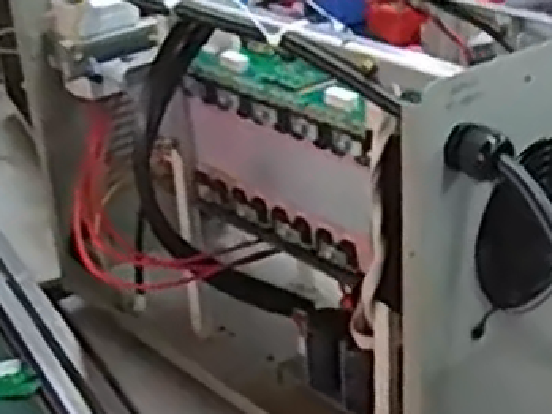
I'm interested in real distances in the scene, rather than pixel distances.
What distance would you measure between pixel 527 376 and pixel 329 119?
0.978 ft

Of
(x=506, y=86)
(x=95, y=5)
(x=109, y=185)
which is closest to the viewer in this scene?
(x=506, y=86)

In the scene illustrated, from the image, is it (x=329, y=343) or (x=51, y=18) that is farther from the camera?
(x=51, y=18)

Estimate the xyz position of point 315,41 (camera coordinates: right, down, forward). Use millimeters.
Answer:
(24, -98, 617)

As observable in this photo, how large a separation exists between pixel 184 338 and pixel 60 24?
11.03 inches

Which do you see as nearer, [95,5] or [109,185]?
[95,5]

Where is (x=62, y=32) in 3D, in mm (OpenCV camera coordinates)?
(-171, -141, 865)

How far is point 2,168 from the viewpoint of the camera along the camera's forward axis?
4.212ft

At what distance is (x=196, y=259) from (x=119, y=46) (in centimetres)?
20.5

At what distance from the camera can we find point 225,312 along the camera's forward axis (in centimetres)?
88.9

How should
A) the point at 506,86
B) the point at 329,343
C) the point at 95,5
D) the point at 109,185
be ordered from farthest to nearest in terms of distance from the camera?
the point at 109,185 > the point at 95,5 > the point at 329,343 > the point at 506,86

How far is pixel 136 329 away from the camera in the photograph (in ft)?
3.100

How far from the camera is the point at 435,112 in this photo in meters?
0.529

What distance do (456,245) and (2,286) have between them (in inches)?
23.95

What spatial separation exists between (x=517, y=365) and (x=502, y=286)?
228 millimetres

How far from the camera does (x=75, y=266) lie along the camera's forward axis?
0.981 m

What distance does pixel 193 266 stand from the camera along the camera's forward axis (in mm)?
792

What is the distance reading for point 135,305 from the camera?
0.942m

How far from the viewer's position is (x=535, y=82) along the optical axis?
0.584m

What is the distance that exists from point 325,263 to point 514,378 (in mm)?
210

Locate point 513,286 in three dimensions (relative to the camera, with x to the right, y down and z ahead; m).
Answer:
(0.141, 0.048, 0.607)

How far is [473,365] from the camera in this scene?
810mm
